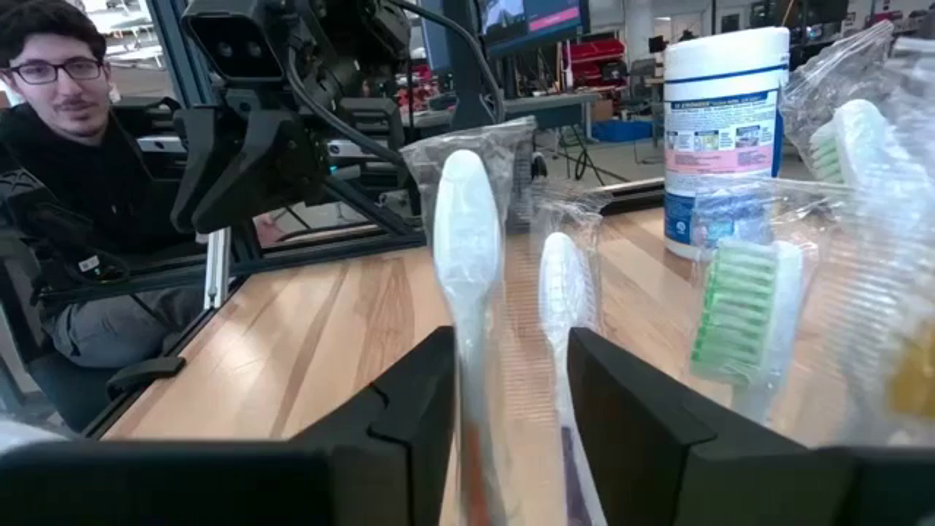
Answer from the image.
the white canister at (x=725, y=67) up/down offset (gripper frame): Up by 7.2 cm
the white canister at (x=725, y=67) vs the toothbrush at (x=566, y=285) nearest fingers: The toothbrush
